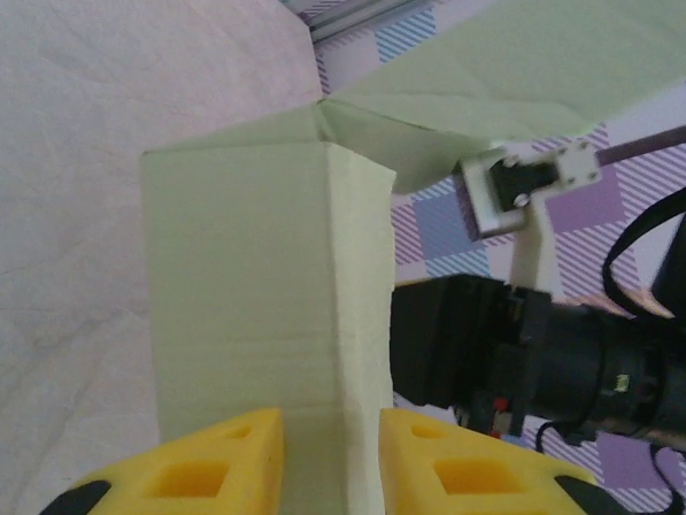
Depth reading at the spot at (x=316, y=220)? A rough figure will do. -> About 99 mm
Camera distance of the spot at (x=413, y=508)? A rough figure will do. -> About 62 mm
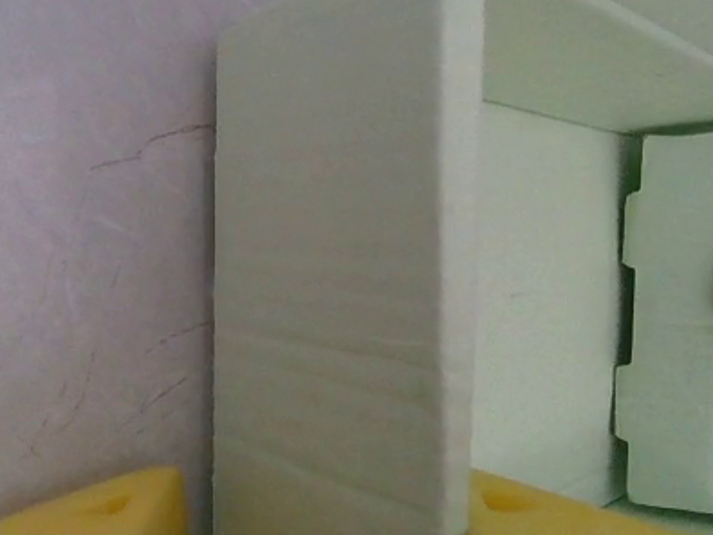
Depth reading at the spot at (x=55, y=319)? A rough figure will do. -> About 84 mm
Camera distance of the spot at (x=677, y=154)? A rough figure will do. -> About 188 mm
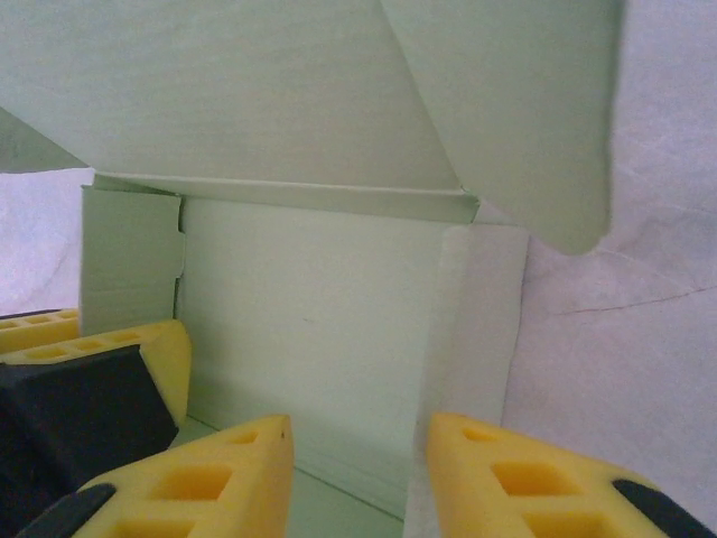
Depth reading at the spot at (x=444, y=356)? A rough figure will do. -> About 88 mm
Camera distance of the spot at (x=638, y=299)? A rough figure will do. -> About 105 mm
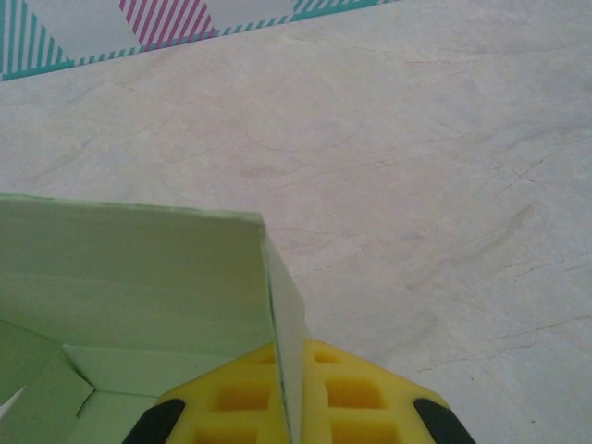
Depth reading at the spot at (x=571, y=117)? A rough figure will do. -> About 251 mm
Camera distance of the spot at (x=147, y=64)? A rough figure will do. -> About 368 mm
